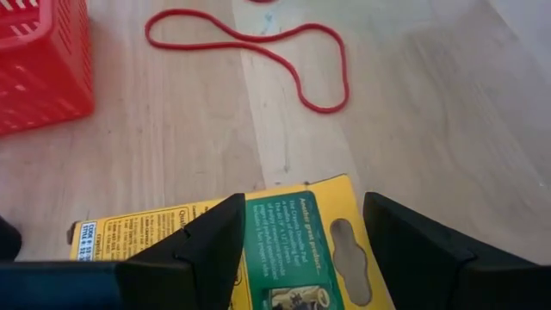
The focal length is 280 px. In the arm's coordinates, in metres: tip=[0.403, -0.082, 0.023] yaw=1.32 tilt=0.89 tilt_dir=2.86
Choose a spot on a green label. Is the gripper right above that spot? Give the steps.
Green label: pixel (284, 237)
Where the gripper would land: (300, 213)
Offset right in the image ≈ -0.007 m
Offset up in the image ≈ -0.010 m
Image right, in the arm's axes = (cos(yaw), sin(yaw)) = (cos(1.32), sin(1.32)) = (0.248, 0.969)
Image up, in the arm's axes = (-sin(yaw), cos(yaw)) = (-0.969, 0.248)
Move = offset right × image right + offset up × image up = -0.007 × (0.248, 0.969) + (-0.010) × (-0.969, 0.248) = (0.008, -0.009) m
Target = tip + move = (0.403, -0.082) + (0.008, -0.009) = (0.411, -0.091) m
Length of the move = √(0.008² + (-0.009)²) = 0.012 m
Lined up (within 0.02 m)? 0.012 < 0.02, so yes
